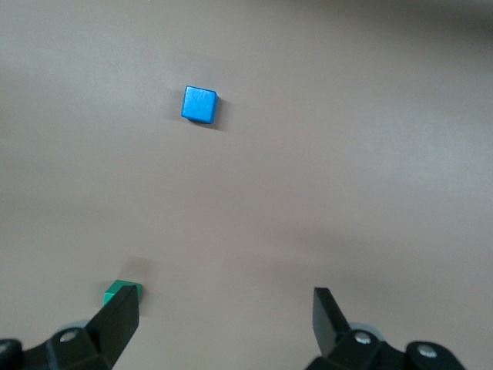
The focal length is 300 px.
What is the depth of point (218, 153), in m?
0.541
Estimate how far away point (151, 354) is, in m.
0.597
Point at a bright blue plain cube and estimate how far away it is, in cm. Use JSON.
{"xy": [199, 100], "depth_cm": 48.6}
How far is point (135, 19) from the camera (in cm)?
50.5
